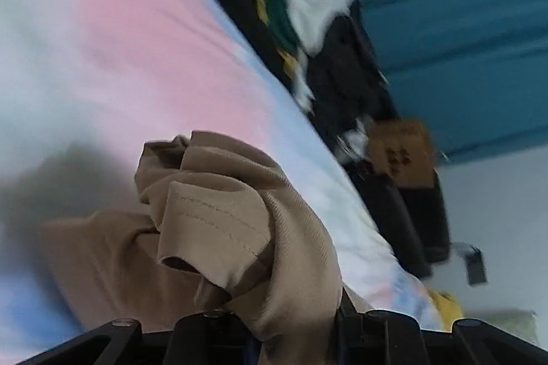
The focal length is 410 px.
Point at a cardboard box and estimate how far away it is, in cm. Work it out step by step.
Position in the image: (399, 147)
Edge pixels: (401, 120), (401, 187)
Size in the image = 187 - 120 = 67 px
Real size ~ 33.2 cm
Distance from the camera = focal length * real size / size in the image = 410 * 33.2 / 67 = 203.2 cm
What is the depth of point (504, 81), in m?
1.814
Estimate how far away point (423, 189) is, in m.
2.029
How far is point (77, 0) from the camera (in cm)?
31.1
